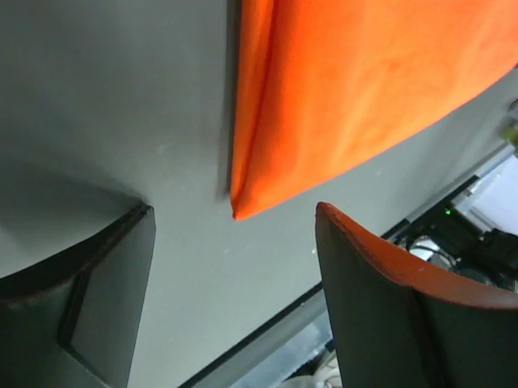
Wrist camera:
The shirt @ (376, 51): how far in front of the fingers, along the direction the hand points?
5.0 cm

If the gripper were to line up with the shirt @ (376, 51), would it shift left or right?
right

